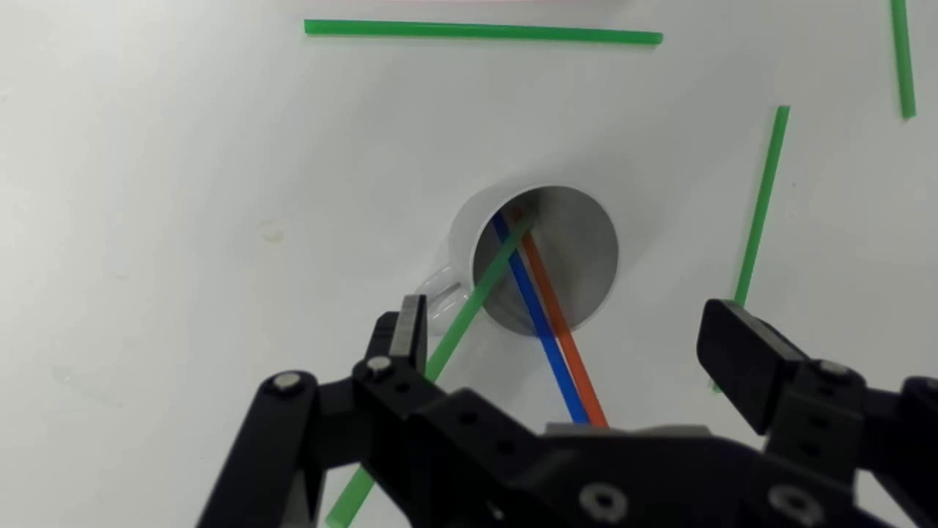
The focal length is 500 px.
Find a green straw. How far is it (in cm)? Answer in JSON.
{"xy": [349, 28], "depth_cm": 32.0}
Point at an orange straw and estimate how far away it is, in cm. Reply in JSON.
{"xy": [555, 314], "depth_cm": 29.4}
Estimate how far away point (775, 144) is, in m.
0.417
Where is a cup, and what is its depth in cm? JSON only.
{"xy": [574, 229], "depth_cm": 33.3}
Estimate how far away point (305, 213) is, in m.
0.336
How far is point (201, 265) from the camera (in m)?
0.327
